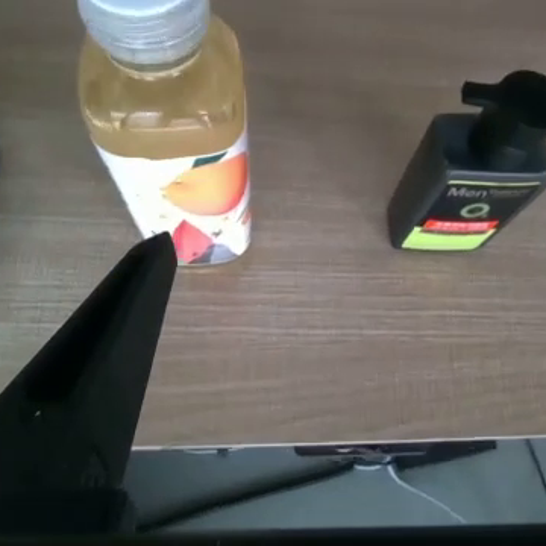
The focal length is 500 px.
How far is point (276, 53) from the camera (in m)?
0.357
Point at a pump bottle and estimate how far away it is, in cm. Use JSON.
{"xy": [473, 167], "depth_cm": 21.5}
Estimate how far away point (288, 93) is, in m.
0.346
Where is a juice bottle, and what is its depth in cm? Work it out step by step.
Pixel: (170, 137)
Endpoints: (90, 134), (246, 129)
Size in pixels = √((246 - 90)² + (134 - 129)²) = 156 px
Real size ≈ 5.7 cm
Depth = focal length · real size / size in pixels = 500 · 5.7 / 156 = 18.3 cm
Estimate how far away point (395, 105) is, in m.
0.355
